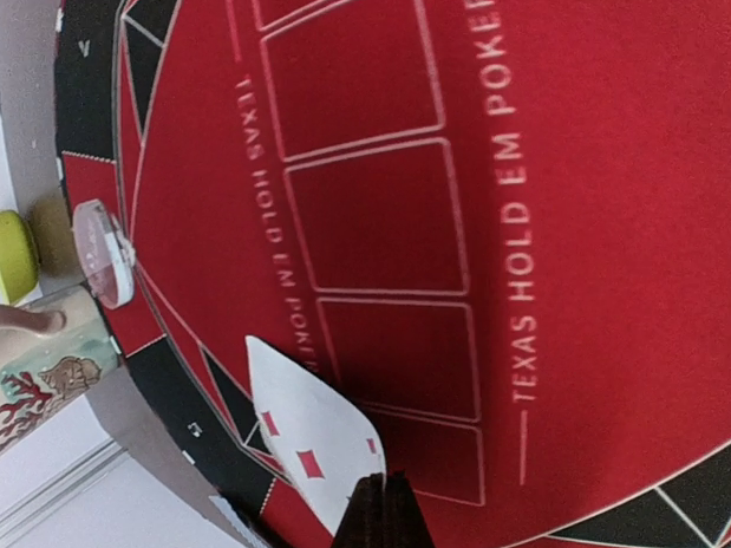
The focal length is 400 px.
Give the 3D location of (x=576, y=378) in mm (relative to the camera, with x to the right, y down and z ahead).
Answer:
(47, 23, 78)

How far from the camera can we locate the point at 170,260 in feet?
0.497

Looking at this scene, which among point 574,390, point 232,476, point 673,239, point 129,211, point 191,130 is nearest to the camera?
point 673,239

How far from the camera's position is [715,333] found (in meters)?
0.058

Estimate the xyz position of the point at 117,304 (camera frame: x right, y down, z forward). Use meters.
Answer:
(-0.133, 0.015, 0.185)

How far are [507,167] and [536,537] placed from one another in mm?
114

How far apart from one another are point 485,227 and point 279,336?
0.079 m

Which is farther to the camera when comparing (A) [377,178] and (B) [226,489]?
(B) [226,489]

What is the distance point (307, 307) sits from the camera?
116mm

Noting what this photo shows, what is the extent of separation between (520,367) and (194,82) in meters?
0.126

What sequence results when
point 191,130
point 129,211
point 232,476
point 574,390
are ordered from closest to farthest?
point 574,390, point 191,130, point 129,211, point 232,476

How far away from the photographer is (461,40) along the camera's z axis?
0.067 meters

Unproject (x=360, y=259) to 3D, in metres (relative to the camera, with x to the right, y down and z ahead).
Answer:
(-0.001, -0.004, 0.099)

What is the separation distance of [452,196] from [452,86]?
2.3 centimetres

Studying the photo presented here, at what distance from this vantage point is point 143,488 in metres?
0.429

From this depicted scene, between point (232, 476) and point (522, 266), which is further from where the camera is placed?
point (232, 476)

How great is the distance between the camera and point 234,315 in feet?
0.455

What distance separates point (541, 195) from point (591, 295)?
0.075 feet

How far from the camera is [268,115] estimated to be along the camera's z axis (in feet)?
0.324

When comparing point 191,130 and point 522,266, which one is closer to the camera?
point 522,266

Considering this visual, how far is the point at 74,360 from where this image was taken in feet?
0.718

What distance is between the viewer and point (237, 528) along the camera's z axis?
232 millimetres

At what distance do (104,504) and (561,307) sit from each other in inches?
23.24
